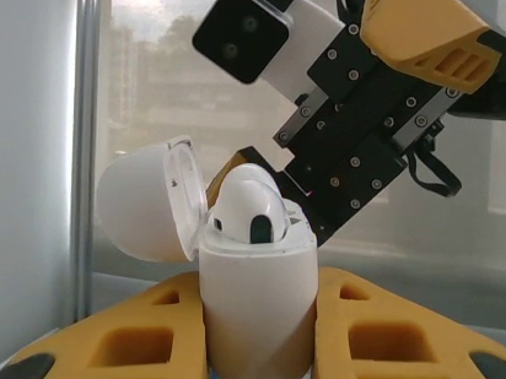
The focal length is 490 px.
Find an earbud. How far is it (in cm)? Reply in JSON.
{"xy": [248, 214], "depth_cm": 7.9}
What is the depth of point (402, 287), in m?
0.812
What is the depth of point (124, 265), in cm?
96.0
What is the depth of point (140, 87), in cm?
91.6
